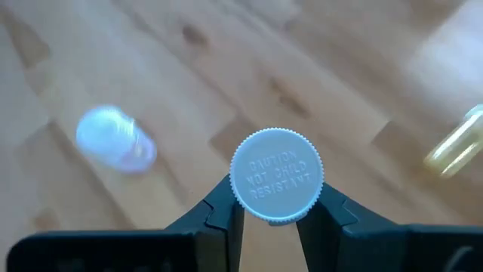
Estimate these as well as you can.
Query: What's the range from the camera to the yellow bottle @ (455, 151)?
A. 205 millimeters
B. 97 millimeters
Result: A
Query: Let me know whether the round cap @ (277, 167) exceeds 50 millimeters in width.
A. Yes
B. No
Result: B
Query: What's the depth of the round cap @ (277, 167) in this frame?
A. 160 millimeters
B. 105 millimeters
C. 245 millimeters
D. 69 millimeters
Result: D
